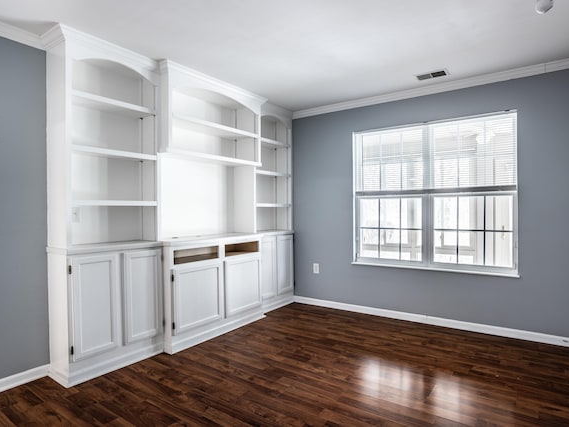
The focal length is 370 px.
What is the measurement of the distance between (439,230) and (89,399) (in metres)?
3.61

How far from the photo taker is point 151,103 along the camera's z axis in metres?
3.42

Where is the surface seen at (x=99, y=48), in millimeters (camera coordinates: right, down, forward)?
(-1477, -1317, 2957)

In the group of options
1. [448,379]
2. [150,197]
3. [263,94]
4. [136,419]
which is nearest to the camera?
[136,419]

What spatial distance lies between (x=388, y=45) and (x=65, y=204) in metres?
2.85

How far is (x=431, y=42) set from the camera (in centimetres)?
304

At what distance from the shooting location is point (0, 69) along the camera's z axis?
2691 mm

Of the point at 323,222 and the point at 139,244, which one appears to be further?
the point at 323,222

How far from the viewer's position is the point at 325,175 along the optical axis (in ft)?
16.0

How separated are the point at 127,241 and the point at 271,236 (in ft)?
6.07

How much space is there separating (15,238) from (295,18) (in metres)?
2.62

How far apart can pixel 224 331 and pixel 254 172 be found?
183 cm

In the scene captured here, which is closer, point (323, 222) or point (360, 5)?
point (360, 5)

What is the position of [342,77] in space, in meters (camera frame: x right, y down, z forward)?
(0.60, -1.41, 3.83)

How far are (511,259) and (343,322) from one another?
185 centimetres

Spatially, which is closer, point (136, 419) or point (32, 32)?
point (136, 419)

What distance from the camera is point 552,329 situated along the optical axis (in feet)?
11.5

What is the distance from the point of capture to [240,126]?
14.9 ft

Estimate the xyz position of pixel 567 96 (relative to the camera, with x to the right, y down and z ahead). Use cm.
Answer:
(262, -108, 343)

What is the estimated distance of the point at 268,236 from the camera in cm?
467

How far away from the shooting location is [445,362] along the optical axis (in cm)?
309

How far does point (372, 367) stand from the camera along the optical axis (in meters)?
3.00

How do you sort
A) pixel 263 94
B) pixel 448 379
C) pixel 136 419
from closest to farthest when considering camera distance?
pixel 136 419
pixel 448 379
pixel 263 94
